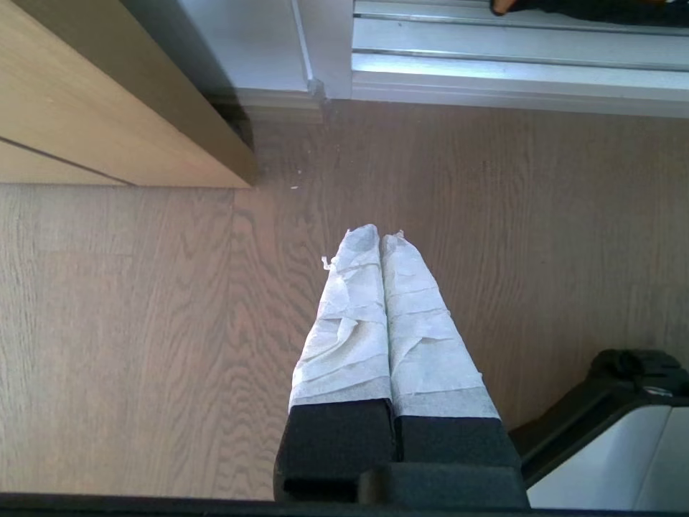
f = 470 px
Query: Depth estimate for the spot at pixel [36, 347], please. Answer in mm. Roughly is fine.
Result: 619 millimetres
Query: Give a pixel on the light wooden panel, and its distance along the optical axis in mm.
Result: [49, 92], 268 millimetres
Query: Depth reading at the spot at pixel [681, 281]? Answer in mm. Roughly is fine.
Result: 626 millimetres
